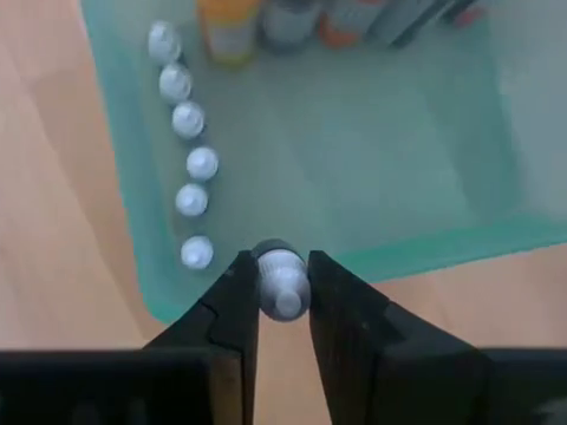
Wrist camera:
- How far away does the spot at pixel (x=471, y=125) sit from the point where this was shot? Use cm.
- About 26.7 cm.
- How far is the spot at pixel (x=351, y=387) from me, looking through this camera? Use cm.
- Maybe 7.4 cm.
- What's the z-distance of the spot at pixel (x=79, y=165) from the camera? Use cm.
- 23.6 cm or so.
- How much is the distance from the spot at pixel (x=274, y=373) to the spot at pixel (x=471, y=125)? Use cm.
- It's about 20.8 cm.
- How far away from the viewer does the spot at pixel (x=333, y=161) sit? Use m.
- Maybe 0.257 m.
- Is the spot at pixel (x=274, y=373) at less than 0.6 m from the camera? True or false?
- True
